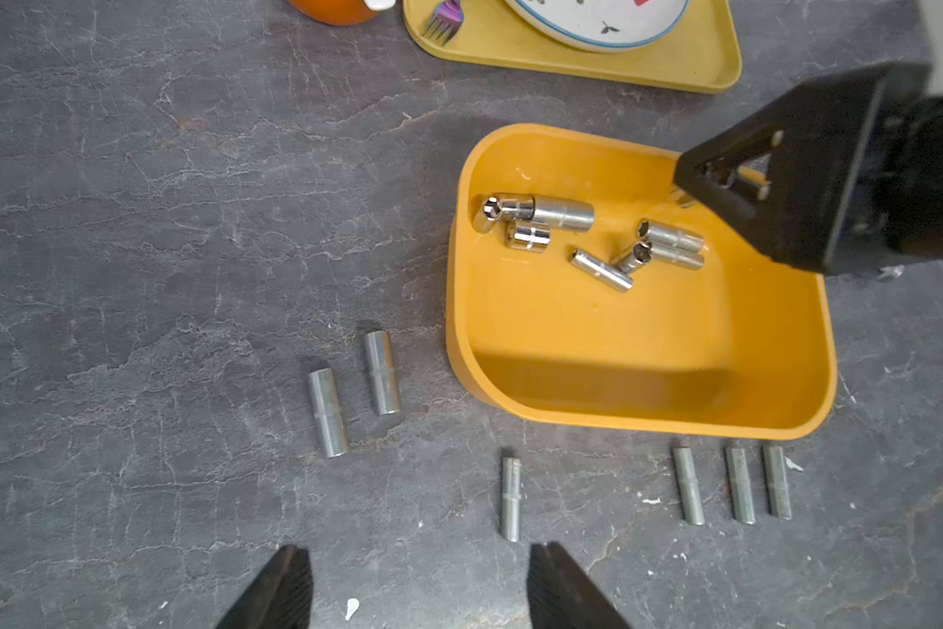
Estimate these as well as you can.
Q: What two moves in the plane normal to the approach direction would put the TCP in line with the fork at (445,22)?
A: right 21 mm; up 135 mm
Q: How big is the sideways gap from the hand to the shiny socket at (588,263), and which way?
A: right 121 mm
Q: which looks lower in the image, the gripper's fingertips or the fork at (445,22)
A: the gripper's fingertips
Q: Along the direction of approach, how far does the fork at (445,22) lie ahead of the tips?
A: about 332 mm
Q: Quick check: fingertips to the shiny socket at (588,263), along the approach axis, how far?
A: about 224 mm
